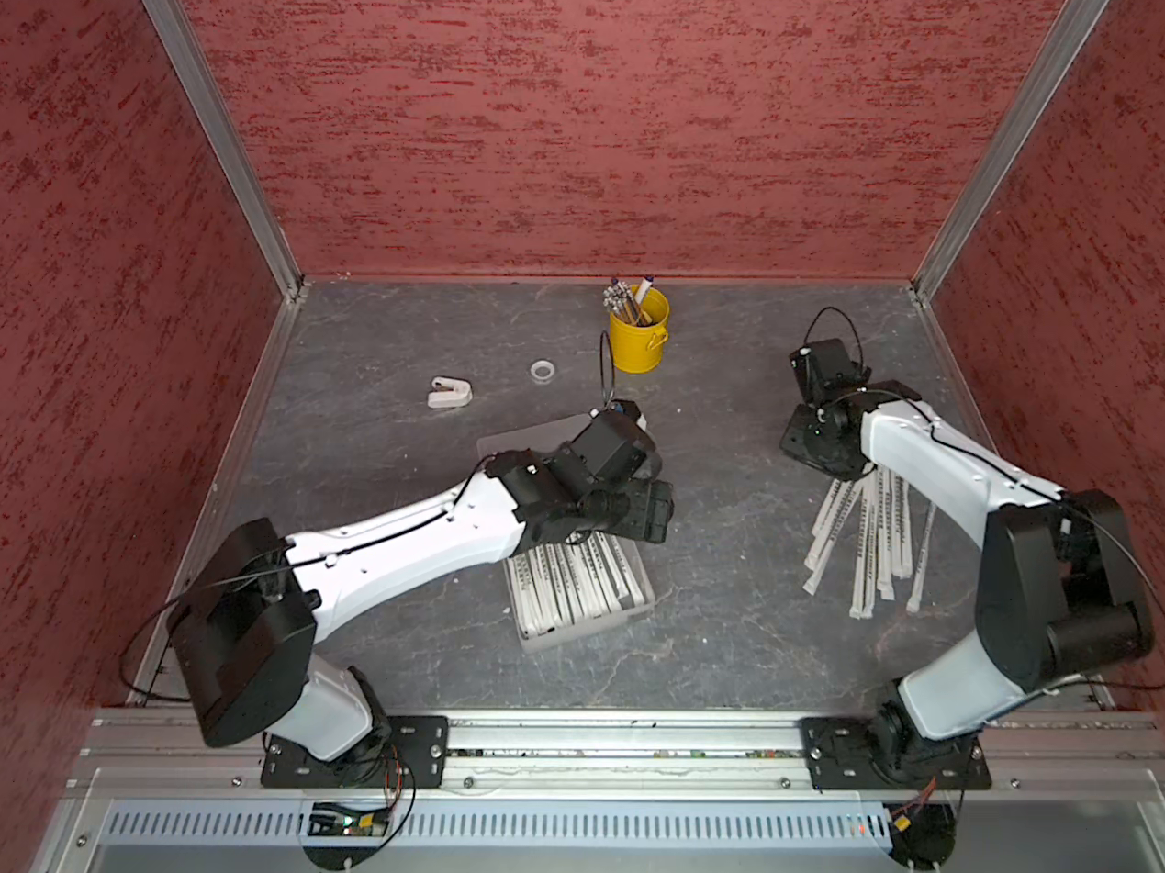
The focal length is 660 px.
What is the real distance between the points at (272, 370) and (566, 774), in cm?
77.9
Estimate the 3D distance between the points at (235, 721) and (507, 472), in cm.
25.6
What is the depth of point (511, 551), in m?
0.565
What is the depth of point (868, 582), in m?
0.884
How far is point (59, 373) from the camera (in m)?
0.716
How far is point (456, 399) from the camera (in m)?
1.042
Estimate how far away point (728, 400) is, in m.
1.068
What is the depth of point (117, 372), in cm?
80.5
